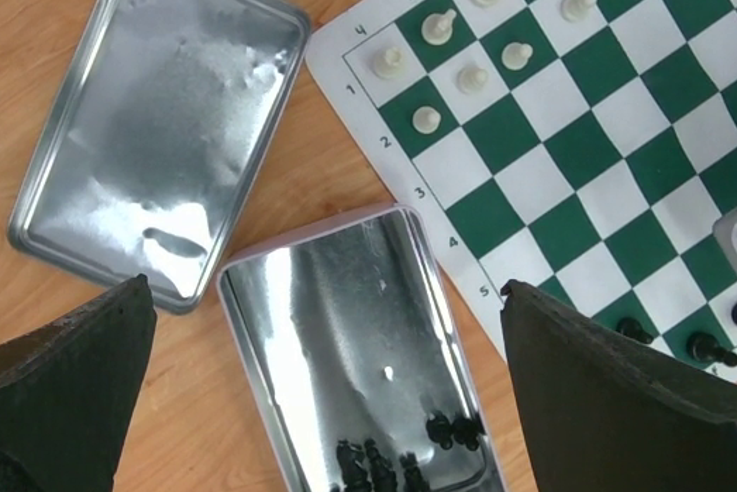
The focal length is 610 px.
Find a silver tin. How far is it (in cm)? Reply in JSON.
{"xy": [188, 55], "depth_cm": 35.6}
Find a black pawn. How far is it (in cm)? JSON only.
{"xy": [706, 348], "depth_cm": 38.6}
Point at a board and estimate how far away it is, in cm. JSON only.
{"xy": [664, 116], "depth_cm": 37.8}
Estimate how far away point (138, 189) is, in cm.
36.1
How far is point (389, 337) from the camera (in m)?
0.38
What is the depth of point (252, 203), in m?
0.37
